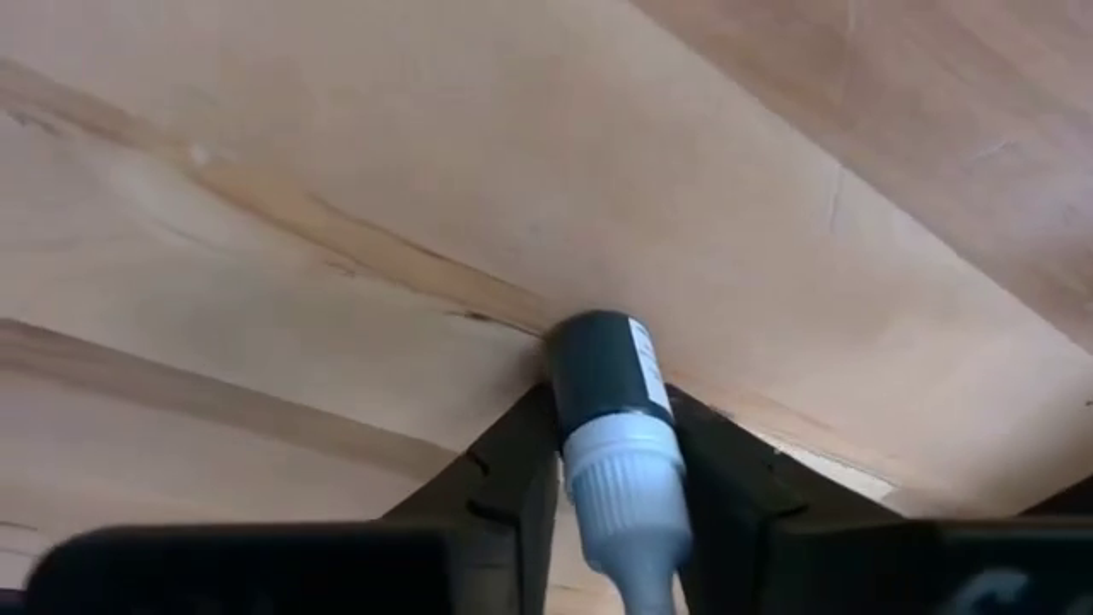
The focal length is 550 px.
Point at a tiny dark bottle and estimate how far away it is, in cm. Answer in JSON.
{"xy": [608, 369], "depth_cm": 8.7}
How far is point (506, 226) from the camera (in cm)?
8.6
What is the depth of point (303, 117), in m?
0.072
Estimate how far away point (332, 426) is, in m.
0.108
